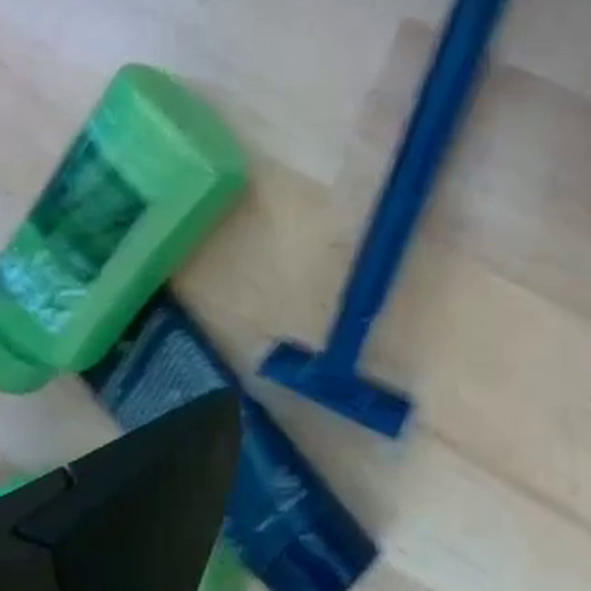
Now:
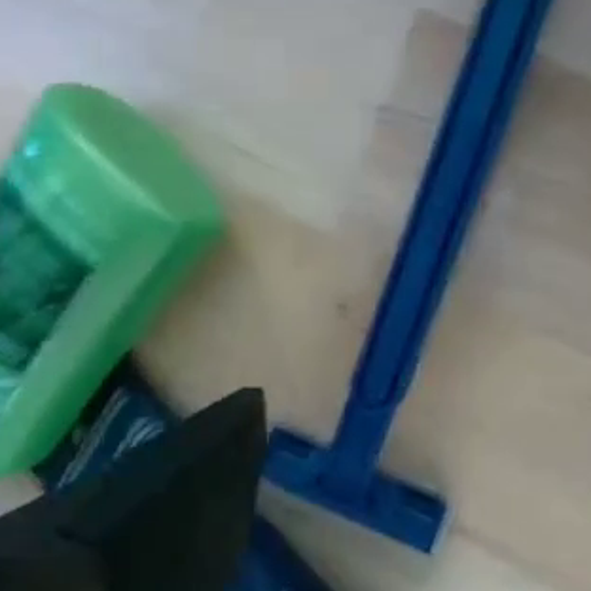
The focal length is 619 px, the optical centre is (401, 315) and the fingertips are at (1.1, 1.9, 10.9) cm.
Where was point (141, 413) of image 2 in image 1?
[173, 329]
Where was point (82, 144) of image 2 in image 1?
[148, 110]
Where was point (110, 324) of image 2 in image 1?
[160, 247]
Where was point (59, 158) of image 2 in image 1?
[131, 120]
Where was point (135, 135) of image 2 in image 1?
[186, 105]
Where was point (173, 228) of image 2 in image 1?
[211, 176]
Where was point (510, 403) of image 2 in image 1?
[464, 324]
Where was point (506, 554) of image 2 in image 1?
[460, 447]
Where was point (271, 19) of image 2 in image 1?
[292, 19]
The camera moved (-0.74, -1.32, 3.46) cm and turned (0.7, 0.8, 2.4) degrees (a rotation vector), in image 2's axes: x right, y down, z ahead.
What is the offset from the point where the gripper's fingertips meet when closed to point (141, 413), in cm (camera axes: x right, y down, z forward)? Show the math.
In image 1: (173, 329)
Lens distortion: small
Corrected for the turn = (173, 329) rotated by (-0.7, -0.8, -2.4) degrees = (164, 346)
Shift in y = 346 - 413 = -67 px
Pixels from centre = 346 - 315 = 31 px
Depth = (focal length * move down - pixels from centre * move ahead) / shift = (619 * (-1.32) - 31 * 3.46) / (-67) = (-817.08 - 107.26) / (-67) = -924.34 / (-67) = 13.8 cm
Right of the camera = (x - centre x) * depth / focal length = (141 - 401) * 13.8 / 619 = -5.8 cm
Down from the camera = (y - centre y) * depth / focal length = (413 - 315) * 13.8 / 619 = 2.2 cm
Offset = (right, down, depth) - fingertips = (-5.8, 2.2, 13.8) - (1.1, 1.9, 10.9) = (-6.9, 0.3, 2.9) cm
Between the fingers? no
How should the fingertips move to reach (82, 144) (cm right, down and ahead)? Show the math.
In image 1: (148, 110)
Lens distortion: small
Corrected for the turn = (148, 110) rotated by (-0.7, -0.8, -2.4) degrees = (131, 128)
Shift in x = 131 - 82 = 49 px
Pixels from centre = 131 - 401 = -270 px
Depth = (focal length * move right - pixels from centre * move ahead) / shift = (619 * (-0.74) - (-270) * 3.46) / 49 = (-458.06 - (-934.2)) / 49 = 476.14 / 49 = 9.7 cm
Right of the camera = (x - centre x) * depth / focal length = (82 - 401) * 9.7 / 619 = -5.0 cm
Down from the camera = (y - centre y) * depth / focal length = (144 - 315) * 9.7 / 619 = -2.7 cm
Offset = (right, down, depth) - fingertips = (-5.0, -2.7, 9.7) - (1.1, 1.9, 10.9) = (-6.1, -4.6, -1.2) cm
Between the fingers? no
